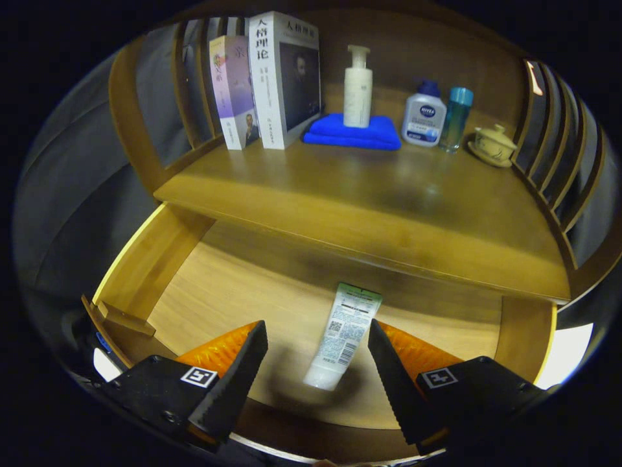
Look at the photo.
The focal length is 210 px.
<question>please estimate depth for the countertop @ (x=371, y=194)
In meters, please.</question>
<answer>~0.192m</answer>
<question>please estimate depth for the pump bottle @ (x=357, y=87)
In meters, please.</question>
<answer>~0.236m</answer>
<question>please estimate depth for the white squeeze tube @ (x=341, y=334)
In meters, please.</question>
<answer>~0.205m</answer>
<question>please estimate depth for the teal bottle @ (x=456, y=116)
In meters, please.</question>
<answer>~0.211m</answer>
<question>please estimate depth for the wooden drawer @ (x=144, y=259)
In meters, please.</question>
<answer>~0.223m</answer>
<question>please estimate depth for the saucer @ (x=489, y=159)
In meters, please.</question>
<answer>~0.233m</answer>
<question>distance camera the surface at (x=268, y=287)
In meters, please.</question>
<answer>~0.261m</answer>
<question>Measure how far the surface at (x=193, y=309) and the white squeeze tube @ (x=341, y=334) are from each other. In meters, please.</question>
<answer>~0.198m</answer>
